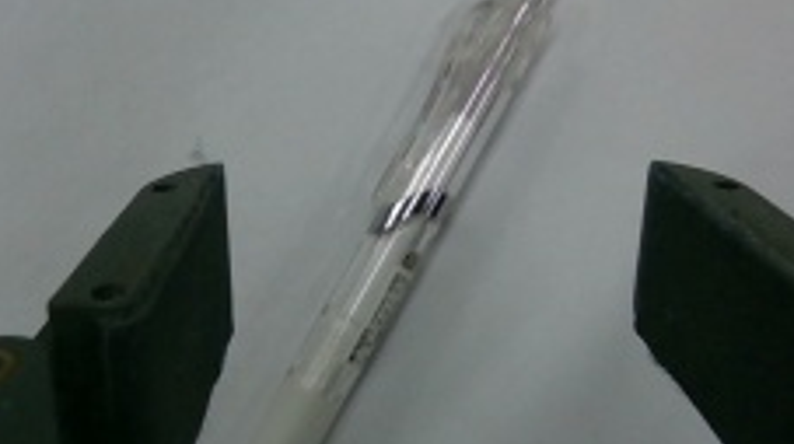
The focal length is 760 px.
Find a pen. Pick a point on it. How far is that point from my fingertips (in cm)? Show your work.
Where the fingertips would meet: at (443, 208), depth ≈ 11.2 cm
Pen: at (501, 36), depth ≈ 15.9 cm
Ahead = object depth − fingertip depth = 15.9 − 11.2 = 4.7 cm
Right of the fingertips ≈ 1.7 cm
Down from the fingertips ≈ -3.3 cm
Distance = √(ahead² + right² + down²) = √(4.7² + 1.7² + (-3.3)²) = 6.0 cm
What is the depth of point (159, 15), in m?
0.161
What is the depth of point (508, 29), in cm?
15.9
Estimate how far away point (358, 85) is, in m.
0.157
